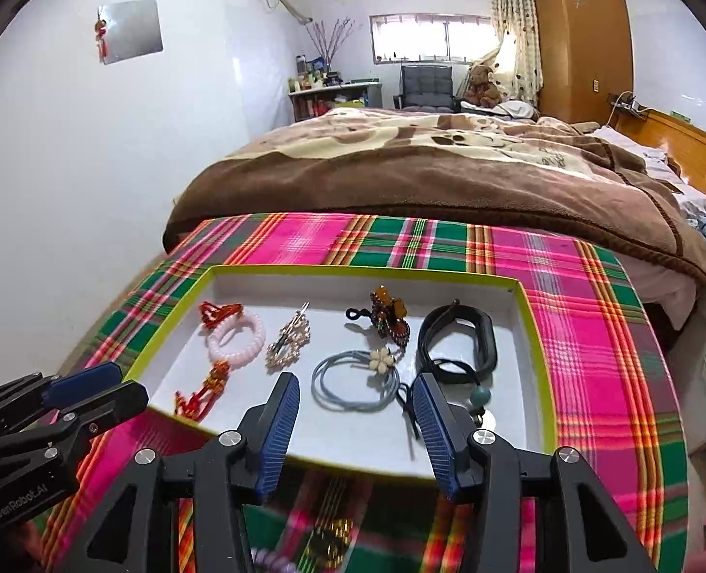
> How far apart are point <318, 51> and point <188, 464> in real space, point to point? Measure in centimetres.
About 319 centimeters.
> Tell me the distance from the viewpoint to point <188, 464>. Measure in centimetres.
About 6 centimeters.
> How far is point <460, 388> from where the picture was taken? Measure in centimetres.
About 18 centimeters.
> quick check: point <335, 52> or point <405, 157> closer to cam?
Point <405, 157>.
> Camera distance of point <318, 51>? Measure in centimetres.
About 221 centimeters.
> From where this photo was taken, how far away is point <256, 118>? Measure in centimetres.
About 193 centimeters.
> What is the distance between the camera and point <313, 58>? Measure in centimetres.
About 226 centimeters.
